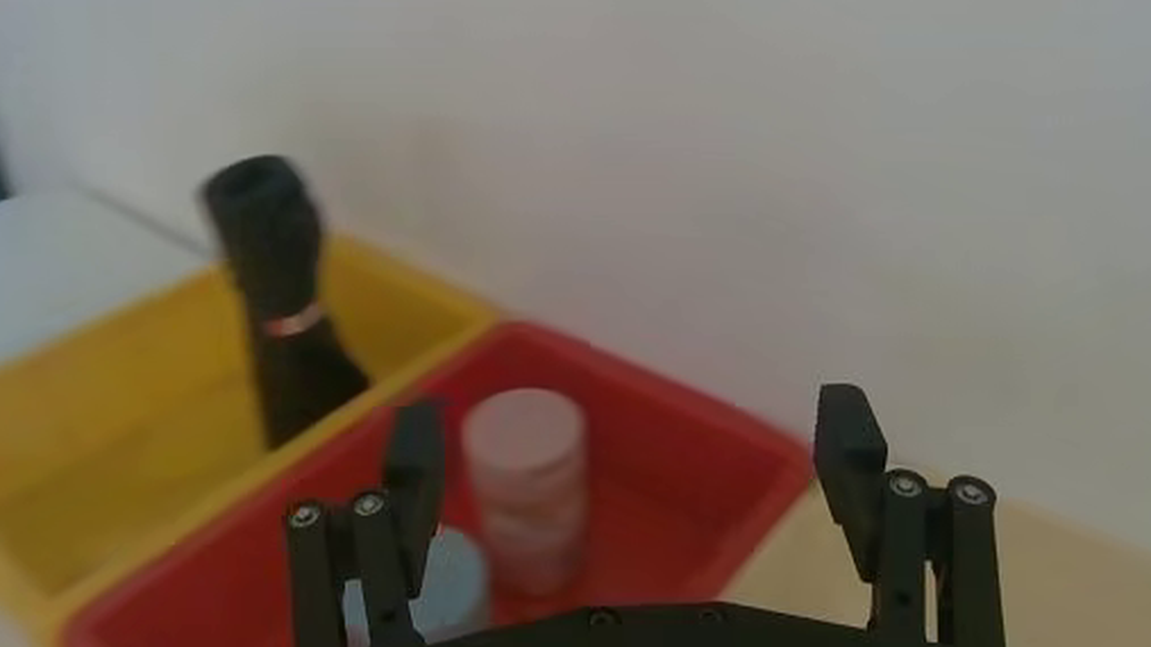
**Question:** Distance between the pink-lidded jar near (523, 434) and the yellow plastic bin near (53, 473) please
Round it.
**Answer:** Around 27 centimeters.

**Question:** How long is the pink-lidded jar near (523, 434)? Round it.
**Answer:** Around 9 centimeters.

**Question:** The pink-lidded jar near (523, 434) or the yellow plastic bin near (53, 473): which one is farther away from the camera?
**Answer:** The yellow plastic bin.

